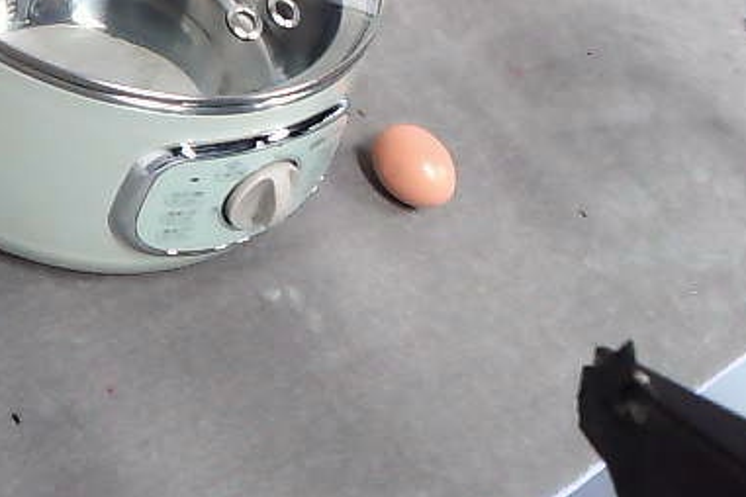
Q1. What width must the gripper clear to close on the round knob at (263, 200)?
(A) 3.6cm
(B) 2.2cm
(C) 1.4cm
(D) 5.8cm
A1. (A) 3.6cm

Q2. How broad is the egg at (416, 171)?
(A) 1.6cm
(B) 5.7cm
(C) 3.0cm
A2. (B) 5.7cm

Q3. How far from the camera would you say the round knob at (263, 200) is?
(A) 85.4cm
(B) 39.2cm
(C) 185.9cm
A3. (B) 39.2cm

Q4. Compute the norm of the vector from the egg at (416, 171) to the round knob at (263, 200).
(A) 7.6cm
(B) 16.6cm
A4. (B) 16.6cm

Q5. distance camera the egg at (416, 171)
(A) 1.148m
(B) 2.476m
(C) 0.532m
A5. (C) 0.532m

